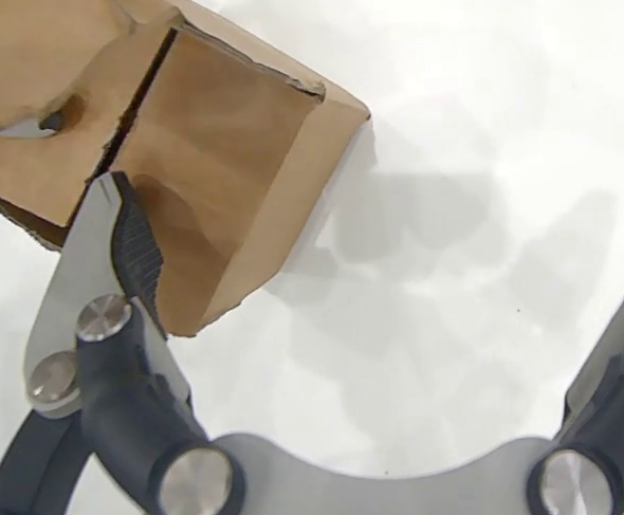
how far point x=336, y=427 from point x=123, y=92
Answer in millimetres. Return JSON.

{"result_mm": 162}

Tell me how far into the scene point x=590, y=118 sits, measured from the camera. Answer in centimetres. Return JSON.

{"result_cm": 18.2}

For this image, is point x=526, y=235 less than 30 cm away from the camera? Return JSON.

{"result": true}

